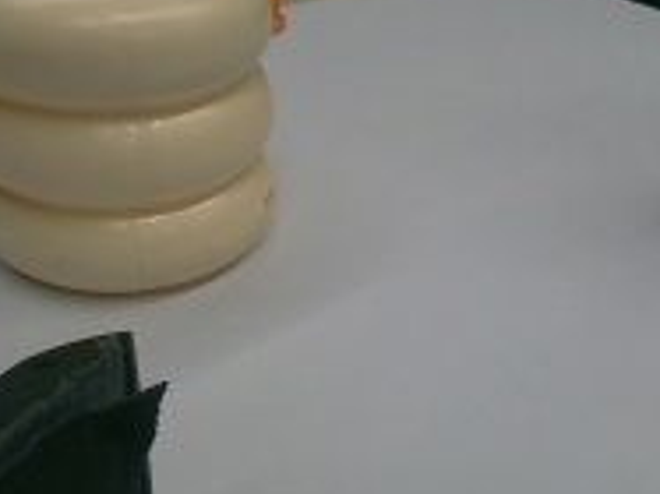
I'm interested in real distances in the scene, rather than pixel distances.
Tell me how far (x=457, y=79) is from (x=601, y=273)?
0.635 feet

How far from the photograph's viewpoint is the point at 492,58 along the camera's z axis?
0.488 m

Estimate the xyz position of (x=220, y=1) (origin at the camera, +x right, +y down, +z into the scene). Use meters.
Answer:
(-0.031, -0.072, 0.239)

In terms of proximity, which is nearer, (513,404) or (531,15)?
(513,404)

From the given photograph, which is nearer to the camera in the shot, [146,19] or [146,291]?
[146,19]

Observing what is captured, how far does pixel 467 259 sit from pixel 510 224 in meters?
0.036

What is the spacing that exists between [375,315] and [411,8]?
339 mm

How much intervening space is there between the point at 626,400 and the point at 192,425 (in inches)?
5.45

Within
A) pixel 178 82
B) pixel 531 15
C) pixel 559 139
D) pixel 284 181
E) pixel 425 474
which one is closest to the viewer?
pixel 425 474

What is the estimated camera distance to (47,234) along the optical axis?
0.845 ft

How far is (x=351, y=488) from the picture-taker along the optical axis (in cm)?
21.1

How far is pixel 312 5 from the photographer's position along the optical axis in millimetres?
542

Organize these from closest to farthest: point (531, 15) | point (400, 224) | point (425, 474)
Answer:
point (425, 474)
point (400, 224)
point (531, 15)

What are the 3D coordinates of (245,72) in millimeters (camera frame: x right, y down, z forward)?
(-25, -55, 256)

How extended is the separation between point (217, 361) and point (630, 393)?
0.137 meters

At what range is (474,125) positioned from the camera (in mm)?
407

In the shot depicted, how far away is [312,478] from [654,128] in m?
0.306

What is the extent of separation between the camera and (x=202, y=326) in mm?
266

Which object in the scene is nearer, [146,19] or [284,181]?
[146,19]

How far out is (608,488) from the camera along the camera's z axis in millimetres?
211

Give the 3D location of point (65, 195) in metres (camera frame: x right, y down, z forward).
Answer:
(-0.078, -0.015, 0.246)

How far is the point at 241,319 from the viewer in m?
0.269

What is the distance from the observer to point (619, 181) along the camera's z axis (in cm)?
36.5
